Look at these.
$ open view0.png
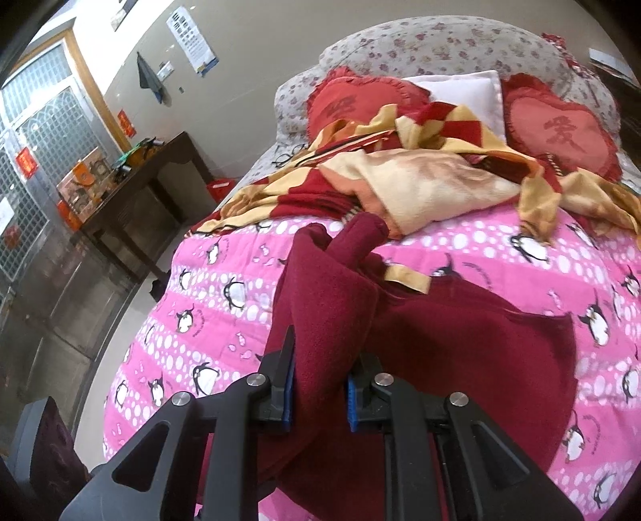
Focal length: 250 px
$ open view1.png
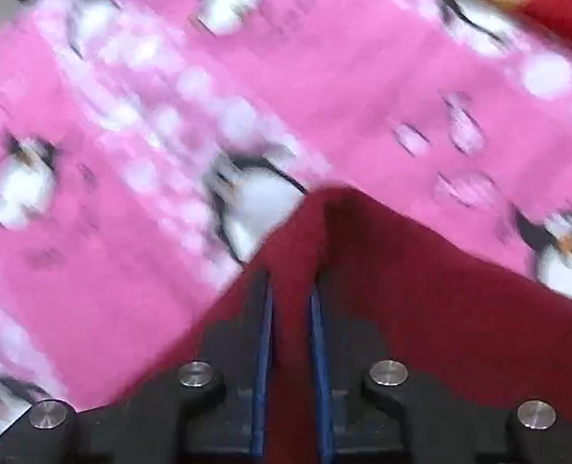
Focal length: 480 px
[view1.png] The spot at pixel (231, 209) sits eighteen centimetres from the camera.
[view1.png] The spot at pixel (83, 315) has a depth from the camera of eighteen centimetres.
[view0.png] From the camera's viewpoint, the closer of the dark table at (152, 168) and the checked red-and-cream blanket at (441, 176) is the checked red-and-cream blanket.
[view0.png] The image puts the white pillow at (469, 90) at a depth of forty-three centimetres.
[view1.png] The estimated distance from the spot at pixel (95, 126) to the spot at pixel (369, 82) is thirteen centimetres.
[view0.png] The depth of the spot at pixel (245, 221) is forty-one centimetres.
